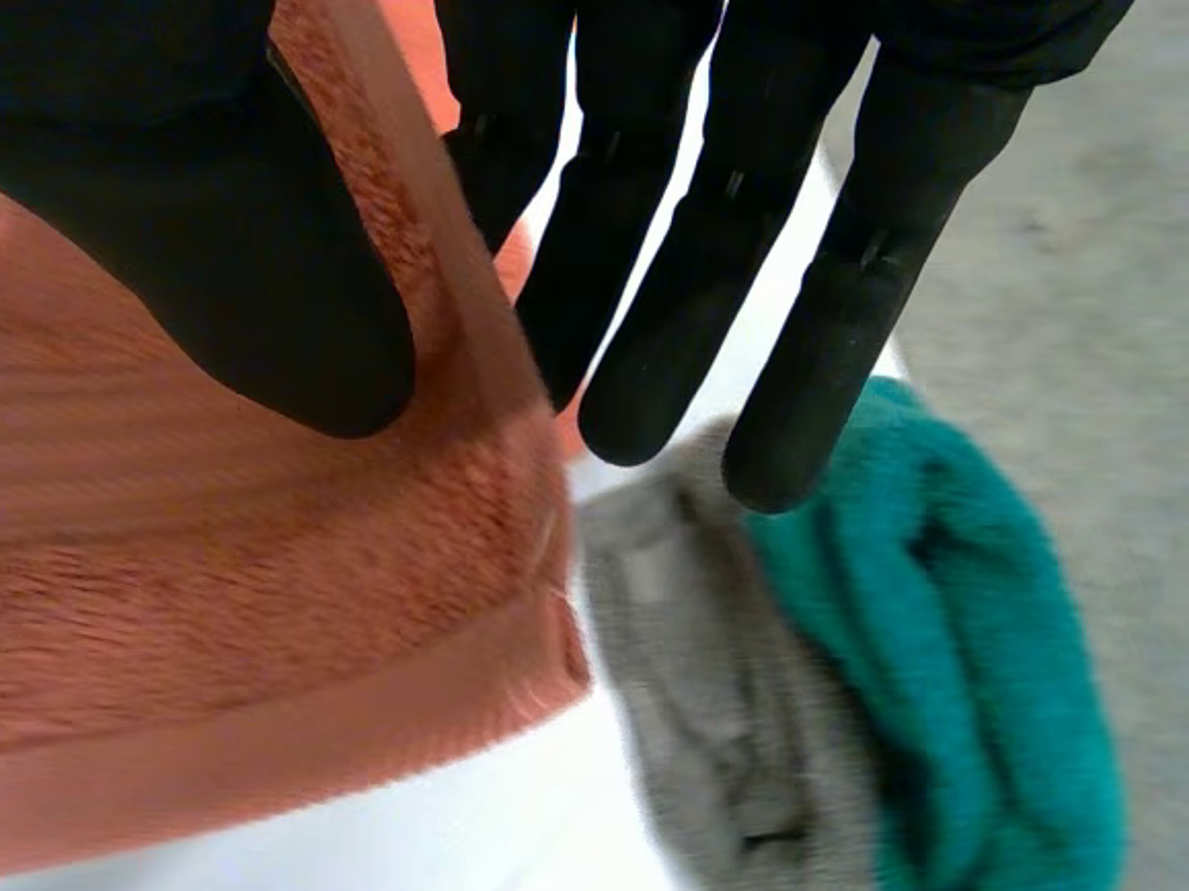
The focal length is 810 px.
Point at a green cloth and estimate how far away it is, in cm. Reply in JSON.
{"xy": [916, 569], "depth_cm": 21.1}
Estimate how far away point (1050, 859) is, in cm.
20.4
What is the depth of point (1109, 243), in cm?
51.1
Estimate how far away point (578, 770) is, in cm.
27.4
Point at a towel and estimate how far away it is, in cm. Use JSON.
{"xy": [758, 770], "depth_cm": 27.3}
